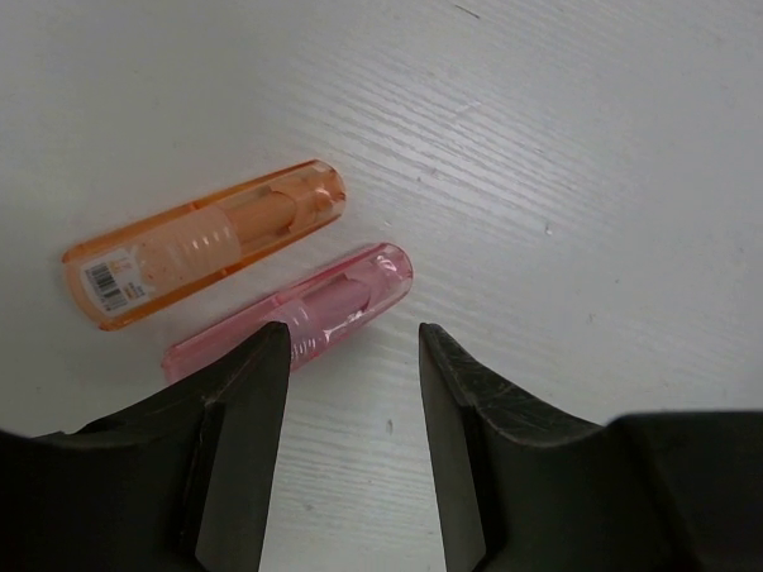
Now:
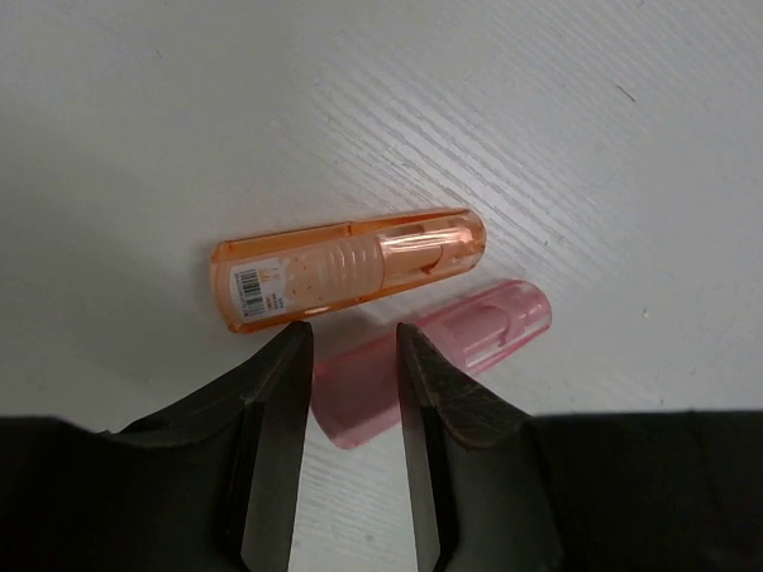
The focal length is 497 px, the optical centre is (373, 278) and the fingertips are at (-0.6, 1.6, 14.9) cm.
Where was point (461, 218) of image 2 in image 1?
[312, 170]
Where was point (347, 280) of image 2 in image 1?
[203, 255]
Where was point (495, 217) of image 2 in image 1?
[357, 163]
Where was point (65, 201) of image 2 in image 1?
out of view
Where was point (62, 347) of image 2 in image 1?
out of view
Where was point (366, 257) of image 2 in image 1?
[215, 229]
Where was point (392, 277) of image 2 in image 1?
[252, 243]
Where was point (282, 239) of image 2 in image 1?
[129, 228]
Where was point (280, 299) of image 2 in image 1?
[138, 287]
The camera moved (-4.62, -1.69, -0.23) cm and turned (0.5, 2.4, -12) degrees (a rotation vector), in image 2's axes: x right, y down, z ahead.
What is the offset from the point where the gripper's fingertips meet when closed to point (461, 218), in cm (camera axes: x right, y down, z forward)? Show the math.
Same point in image 1: (312, 170)
Lens distortion: small
With the camera's turn undone = (312, 170) rotated by (-0.5, -2.4, 12) degrees = (315, 161)
Shift in x = 315 − 461 = -146 px
Pixels from centre = 315 − 373 = -58 px
Depth = (focal length × move right − pixels from centre × move ahead) ÷ shift = (497 × (-4.62) − (-58) × (-0.23)) ÷ (-146) = (-2296.14 − 13.34) ÷ (-146) = -2309.48 ÷ (-146) = 15.8 cm
Right of the camera = (x − centre x) × depth ÷ focal length = (461 − 373) × 15.8 ÷ 497 = 2.8 cm
Down from the camera = (y − centre y) × depth ÷ focal length = (218 − 278) × 15.8 ÷ 497 = -1.9 cm
From the fingertips = (right, down, depth) − fingertips = (2.8, -1.9, 15.8) − (-0.6, 1.6, 14.9) = (3.4, -3.5, 0.9) cm
Would the fingertips close on that exact spot? no
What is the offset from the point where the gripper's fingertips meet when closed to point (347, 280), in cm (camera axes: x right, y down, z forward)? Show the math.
Same point in image 1: (203, 255)
Lens distortion: small
With the camera's turn undone = (203, 255) rotated by (-0.5, -2.4, 12) degrees = (188, 221)
Shift in x = 188 − 347 = -159 px
Pixels from centre = 188 − 373 = -185 px
Depth = (focal length × move right − pixels from centre × move ahead) ÷ shift = (497 × (-4.62) − (-185) × (-0.23)) ÷ (-159) = (-2296.14 − 42.55) ÷ (-159) = -2338.69 ÷ (-159) = 14.7 cm
Right of the camera = (x − centre x) × depth ÷ focal length = (347 − 373) × 14.7 ÷ 497 = -0.8 cm
Down from the camera = (y − centre y) × depth ÷ focal length = (280 − 278) × 14.7 ÷ 497 = 0.1 cm
From the fingertips = (right, down, depth) − fingertips = (-0.8, 0.1, 14.7) − (-0.6, 1.6, 14.9) = (-0.2, -1.5, -0.2) cm
Would the fingertips close on that exact spot? maybe
